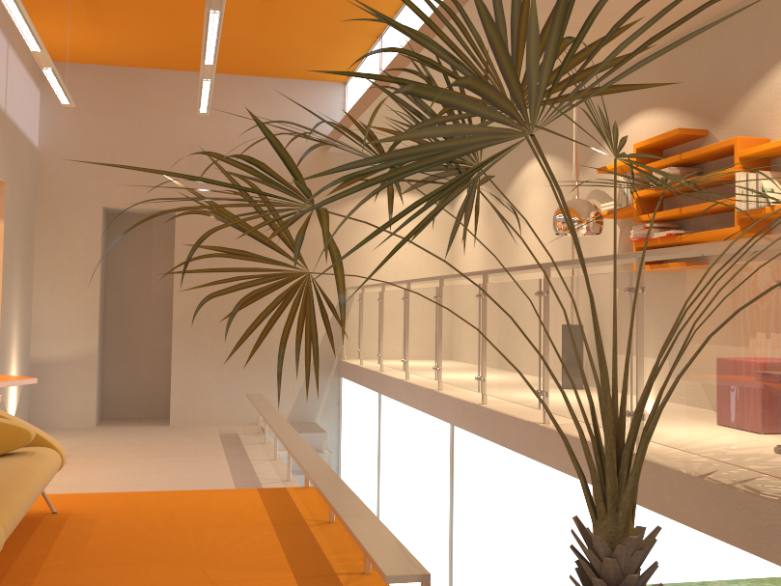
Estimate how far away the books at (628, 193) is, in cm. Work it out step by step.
Edge pixels: (629, 176), (623, 207)
True span ≈ 23.3 cm
Span in pixels = √((629 − 623)² + (207 − 176)²) = 32 px
Focal length ≈ 860 px
Distance from the camera = focal length × true span / span in pixels = 860 × 23.3 / 32 = 626.2 cm
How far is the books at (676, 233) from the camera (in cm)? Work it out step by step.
Edge pixels: (650, 237), (696, 232)
True span ≈ 30.8 cm
Span in pixels = √((696 − 650)² + (237 − 232)²) = 46 px
Distance from the camera = focal length × true span / span in pixels = 860 × 30.8 / 46 = 575.8 cm
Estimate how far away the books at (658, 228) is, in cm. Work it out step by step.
Edge pixels: (632, 228), (678, 227)
True span ≈ 32.6 cm
Span in pixels = √((678 − 632)² + (228 − 227)²) = 46 px
Distance from the camera = focal length × true span / span in pixels = 860 × 32.6 / 46 = 609.5 cm
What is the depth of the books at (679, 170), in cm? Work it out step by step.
Edge pixels: (661, 170), (702, 172)
True span ≈ 28.0 cm
Span in pixels = √((702 − 661)² + (172 − 170)²) = 41 px
Distance from the camera = focal length × true span / span in pixels = 860 × 28.0 / 41 = 587.3 cm
